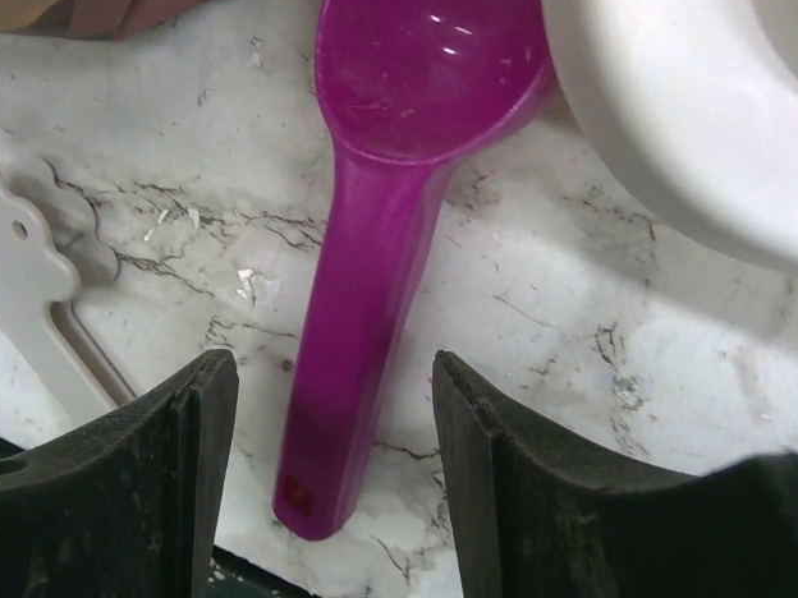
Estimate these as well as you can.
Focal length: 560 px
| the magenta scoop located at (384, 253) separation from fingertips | 3.7 centimeters. |
